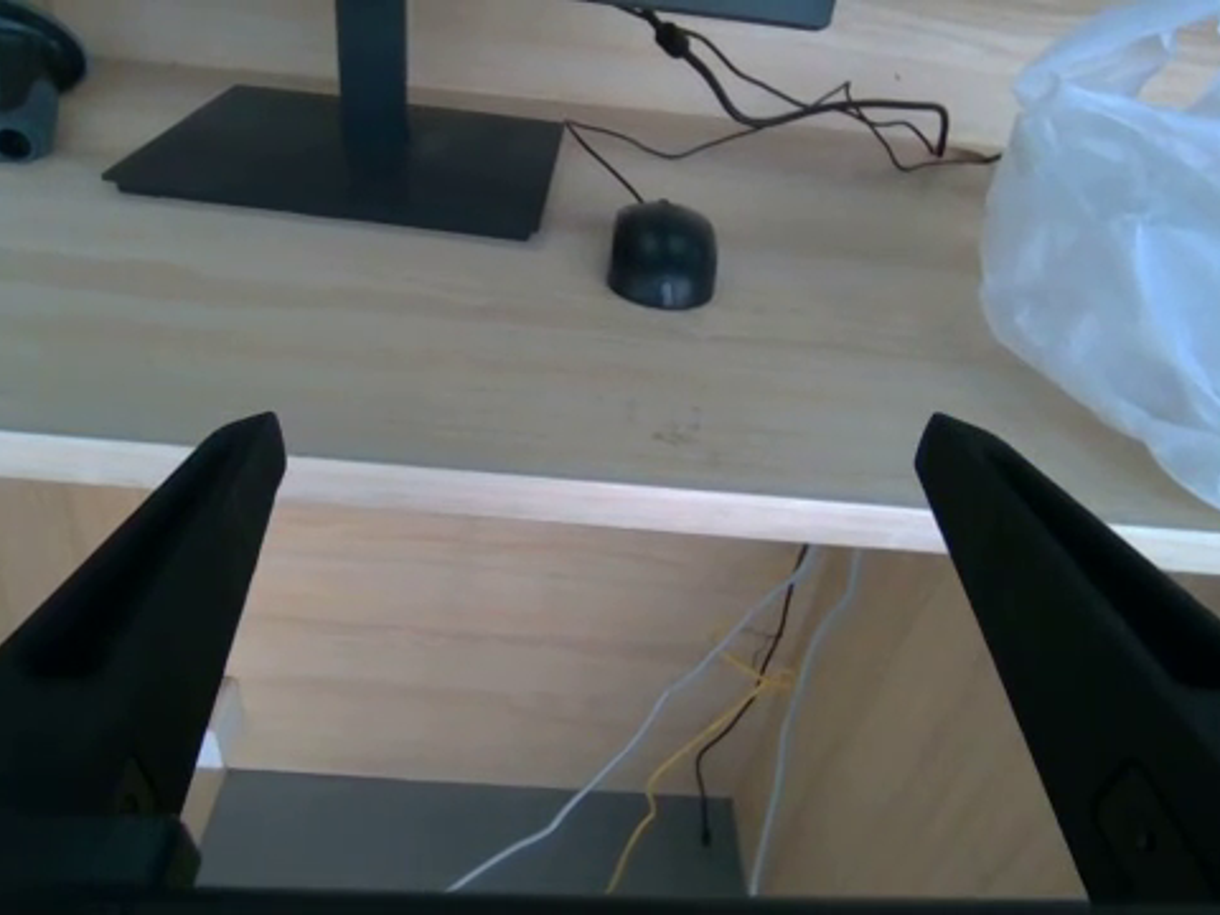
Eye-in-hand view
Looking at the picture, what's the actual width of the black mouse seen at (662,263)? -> 49 millimetres
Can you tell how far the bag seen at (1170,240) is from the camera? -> 295 millimetres
